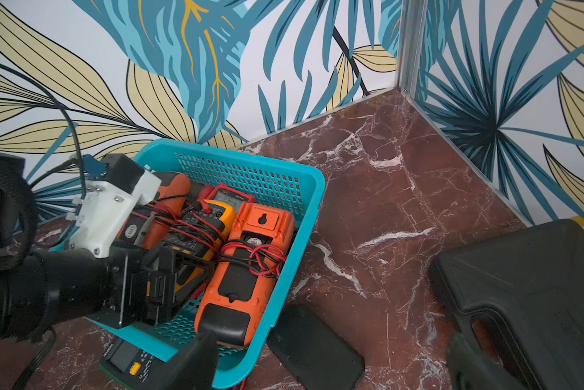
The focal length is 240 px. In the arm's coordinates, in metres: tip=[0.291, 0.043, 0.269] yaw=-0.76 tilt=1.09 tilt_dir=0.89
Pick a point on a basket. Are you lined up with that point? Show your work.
Basket: at (251, 176)
Spot straight below the gripper: (356, 375)
Offset right in the image ≈ -0.158 m
Offset up in the image ≈ 0.259 m
Image right, in the arm's axes = (cos(yaw), sin(yaw)) = (cos(-0.76), sin(-0.76)) = (0.725, -0.689)
Image up, in the arm's axes = (-sin(yaw), cos(yaw)) = (0.689, 0.725)
Move = offset right × image right + offset up × image up = -0.158 × (0.725, -0.689) + 0.259 × (0.689, 0.725) = (0.064, 0.297) m
New position = tip + move = (0.291, 0.043) + (0.064, 0.297) = (0.355, 0.340) m
Distance to move = √(0.064² + 0.297²) = 0.304 m
Lined up (within 0.02 m)? 0.304 ≥ 0.02, so no
